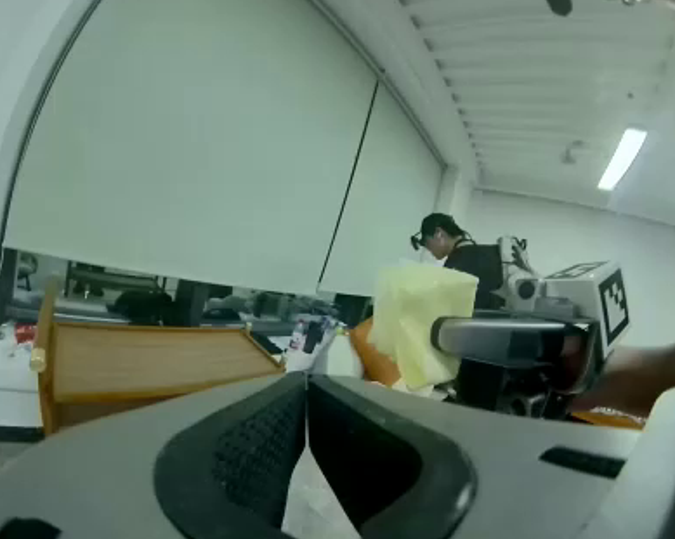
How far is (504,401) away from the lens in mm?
194

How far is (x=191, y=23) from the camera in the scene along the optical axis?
75.3 centimetres

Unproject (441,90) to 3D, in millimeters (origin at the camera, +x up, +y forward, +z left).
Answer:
(1581, 2028, -986)

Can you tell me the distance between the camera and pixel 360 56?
156.0 cm

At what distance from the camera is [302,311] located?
2.612 m

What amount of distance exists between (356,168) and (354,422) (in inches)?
74.98

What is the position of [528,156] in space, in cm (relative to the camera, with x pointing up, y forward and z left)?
(124.4, 259.7, -224.4)

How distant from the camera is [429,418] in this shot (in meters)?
0.073

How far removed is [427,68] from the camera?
1786 mm

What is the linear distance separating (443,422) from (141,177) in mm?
1184

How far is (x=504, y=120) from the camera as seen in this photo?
220.7cm

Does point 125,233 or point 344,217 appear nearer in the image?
point 125,233

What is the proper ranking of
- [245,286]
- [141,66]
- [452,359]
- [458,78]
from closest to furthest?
[452,359], [141,66], [245,286], [458,78]

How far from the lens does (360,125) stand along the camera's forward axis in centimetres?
173.3

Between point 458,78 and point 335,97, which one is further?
point 458,78

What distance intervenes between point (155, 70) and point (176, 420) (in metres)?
1.275

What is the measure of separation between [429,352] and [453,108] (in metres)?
2.865

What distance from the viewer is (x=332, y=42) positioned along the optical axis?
4.437 ft

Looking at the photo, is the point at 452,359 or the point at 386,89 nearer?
the point at 452,359

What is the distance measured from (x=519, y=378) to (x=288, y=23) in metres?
1.763

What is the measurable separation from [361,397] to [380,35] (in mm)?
2100

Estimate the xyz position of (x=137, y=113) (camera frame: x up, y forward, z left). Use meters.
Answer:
(0.613, 0.743, 0.768)

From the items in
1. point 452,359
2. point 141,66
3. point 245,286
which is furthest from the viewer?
point 245,286
